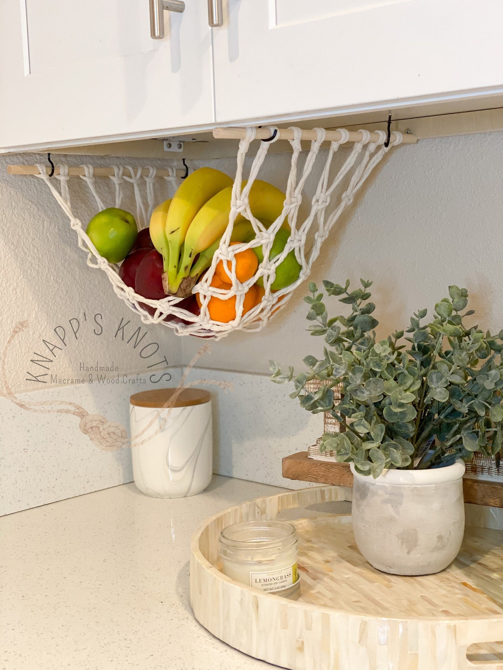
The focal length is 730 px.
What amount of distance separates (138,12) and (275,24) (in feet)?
0.60

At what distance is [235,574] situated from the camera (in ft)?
2.35

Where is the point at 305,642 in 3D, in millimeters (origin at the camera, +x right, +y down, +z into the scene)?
(46, 261, 619)

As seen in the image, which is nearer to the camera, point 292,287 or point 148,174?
point 292,287

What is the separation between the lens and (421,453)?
2.56 ft

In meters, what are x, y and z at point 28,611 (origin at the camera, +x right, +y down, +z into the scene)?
(-0.23, 0.29, 0.77)

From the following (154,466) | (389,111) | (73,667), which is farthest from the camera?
(154,466)

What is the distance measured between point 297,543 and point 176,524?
268 millimetres

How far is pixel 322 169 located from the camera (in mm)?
1054

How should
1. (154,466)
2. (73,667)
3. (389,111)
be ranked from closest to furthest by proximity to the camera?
(73,667) < (389,111) < (154,466)

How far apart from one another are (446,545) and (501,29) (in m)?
0.48

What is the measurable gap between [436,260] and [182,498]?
0.52 m

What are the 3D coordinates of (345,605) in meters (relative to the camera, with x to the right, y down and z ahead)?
(0.09, 0.26, 0.70)

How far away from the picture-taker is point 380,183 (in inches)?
39.0

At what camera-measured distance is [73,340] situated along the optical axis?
114 centimetres

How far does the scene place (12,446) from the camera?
106 cm

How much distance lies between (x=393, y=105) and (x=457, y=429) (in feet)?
1.10

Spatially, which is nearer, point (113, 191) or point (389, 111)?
point (389, 111)

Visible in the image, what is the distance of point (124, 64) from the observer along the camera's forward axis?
2.50 ft

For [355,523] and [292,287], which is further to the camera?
[292,287]

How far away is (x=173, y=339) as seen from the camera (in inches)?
50.6

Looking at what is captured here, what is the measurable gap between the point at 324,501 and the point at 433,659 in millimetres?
388

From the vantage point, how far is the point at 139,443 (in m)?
1.12
